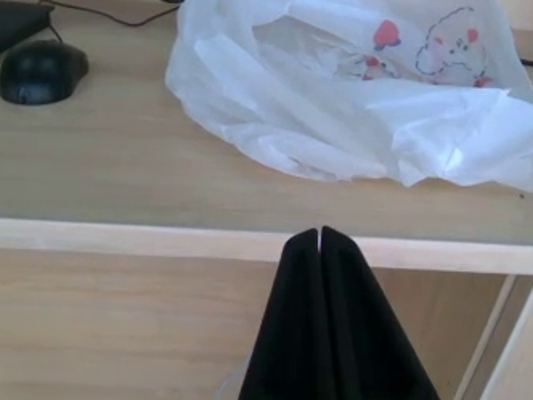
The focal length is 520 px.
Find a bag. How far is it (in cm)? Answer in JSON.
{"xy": [395, 97], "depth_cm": 22.6}
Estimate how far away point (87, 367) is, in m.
0.997
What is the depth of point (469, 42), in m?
0.426
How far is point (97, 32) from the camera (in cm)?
50.7
